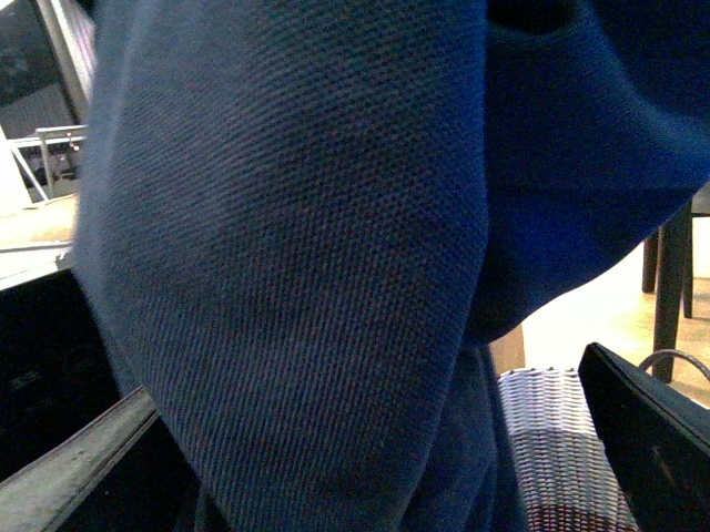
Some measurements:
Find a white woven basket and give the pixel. (560,443)
